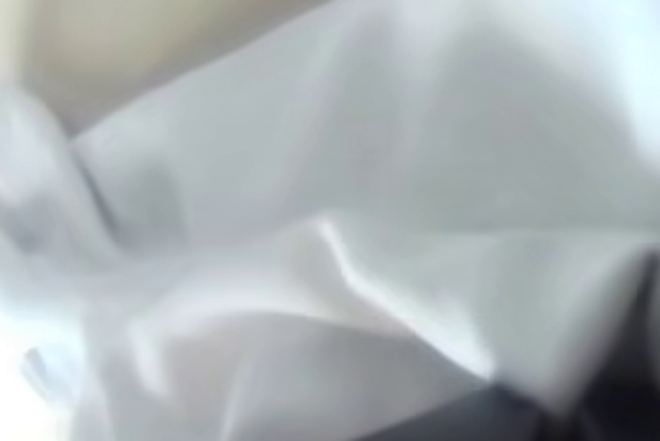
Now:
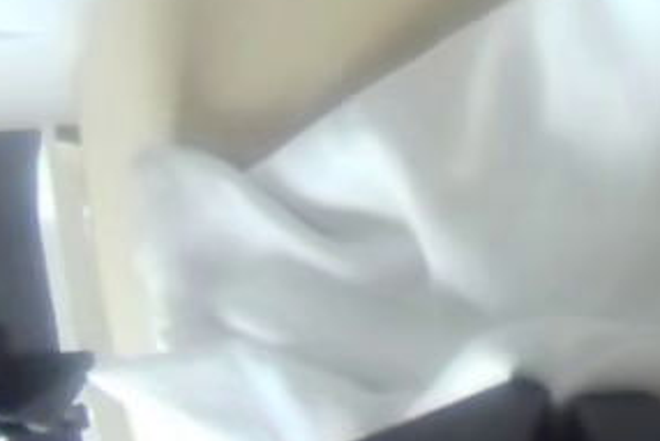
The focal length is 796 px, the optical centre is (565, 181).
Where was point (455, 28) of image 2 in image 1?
[322, 16]
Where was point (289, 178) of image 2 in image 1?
[111, 169]
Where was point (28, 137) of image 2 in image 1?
out of view
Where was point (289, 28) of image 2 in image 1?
out of view
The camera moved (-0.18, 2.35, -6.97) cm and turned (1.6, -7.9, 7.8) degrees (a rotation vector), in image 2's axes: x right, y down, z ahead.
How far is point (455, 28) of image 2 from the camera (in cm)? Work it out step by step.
In image 1: (322, 16)
Lens distortion: too large to triangulate
Estimated depth: about 27.4 cm
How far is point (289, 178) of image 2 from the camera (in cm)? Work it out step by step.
In image 1: (111, 169)
Lens distortion: too large to triangulate
Estimated depth: about 33.9 cm
